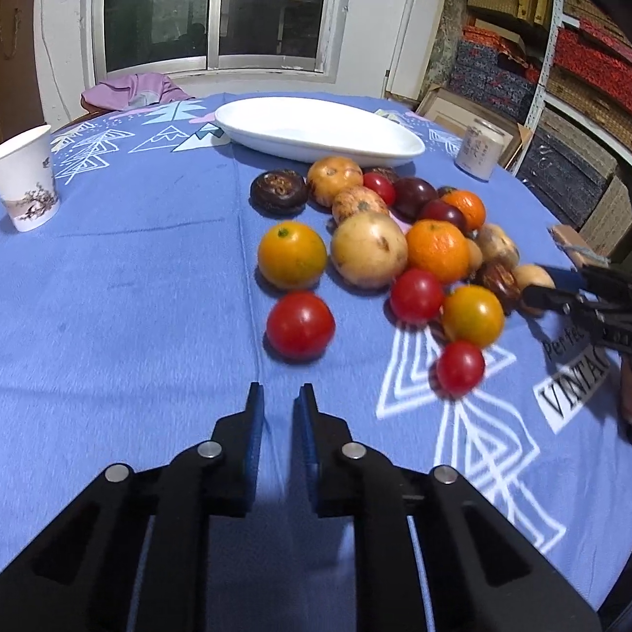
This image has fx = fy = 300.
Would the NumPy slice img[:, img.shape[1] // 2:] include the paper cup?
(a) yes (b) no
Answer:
b
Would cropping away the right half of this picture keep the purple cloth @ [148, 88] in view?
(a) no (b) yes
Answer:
b
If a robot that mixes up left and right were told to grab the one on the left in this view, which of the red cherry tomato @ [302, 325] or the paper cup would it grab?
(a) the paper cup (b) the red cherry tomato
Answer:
b
